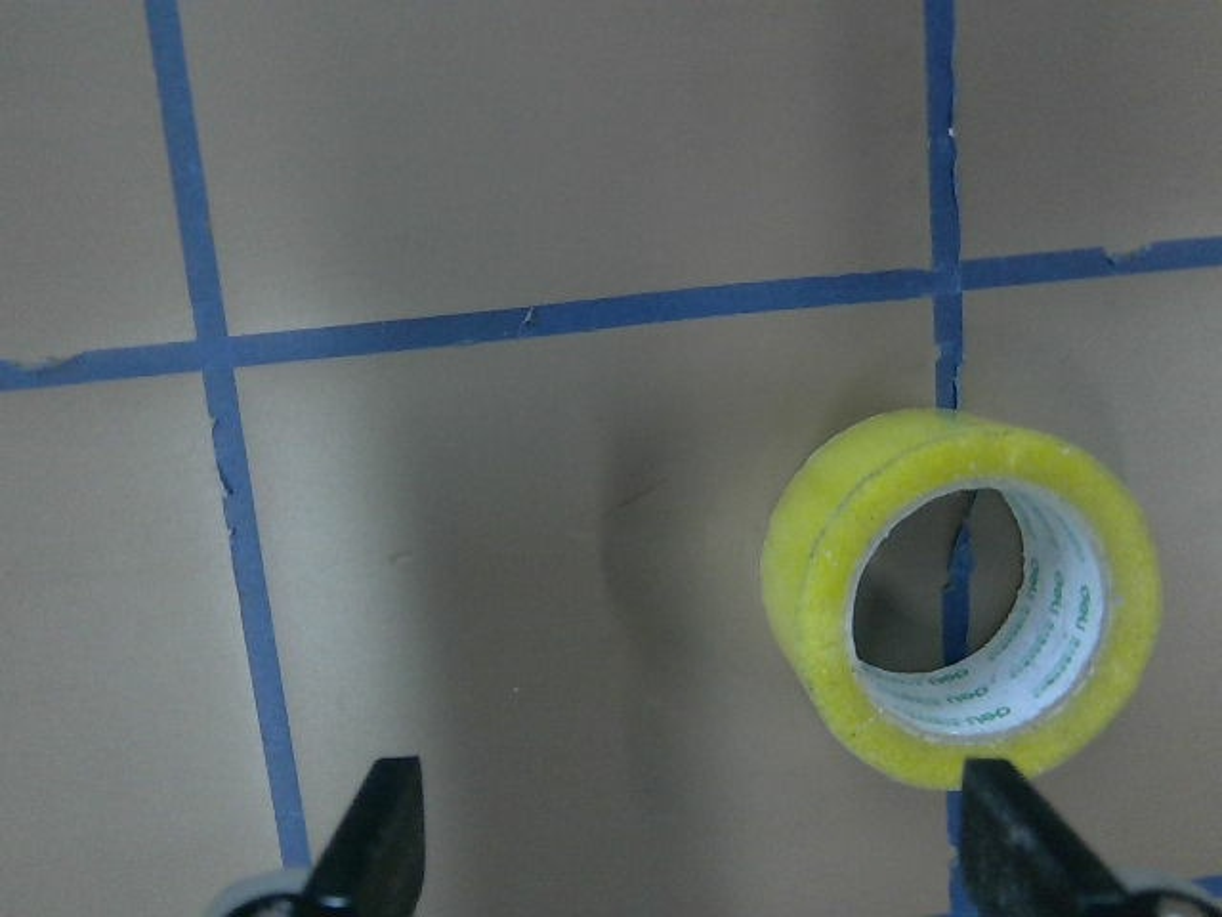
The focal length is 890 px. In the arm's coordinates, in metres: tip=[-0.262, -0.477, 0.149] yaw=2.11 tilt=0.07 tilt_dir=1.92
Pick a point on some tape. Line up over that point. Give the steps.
Tape: pixel (1051, 679)
Going straight down, the gripper lands at: (628, 576)
Offset right in the picture ≈ 0.131 m
Offset up in the picture ≈ -0.028 m
Picture right, in the arm's axes = (cos(yaw), sin(yaw)) = (cos(2.11), sin(2.11)) = (-0.513, 0.858)
Picture up, in the arm's axes = (-sin(yaw), cos(yaw)) = (-0.858, -0.513)
Move = offset right × picture right + offset up × picture up = 0.131 × (-0.513, 0.858) + (-0.028) × (-0.858, -0.513) = (-0.043, 0.127) m
New position = tip + move = (-0.262, -0.477) + (-0.043, 0.127) = (-0.305, -0.350) m
Distance to move = √((-0.043)² + 0.127²) = 0.134 m
Lined up before the move (within 0.02 m)? 0.134 ≥ 0.02, so no
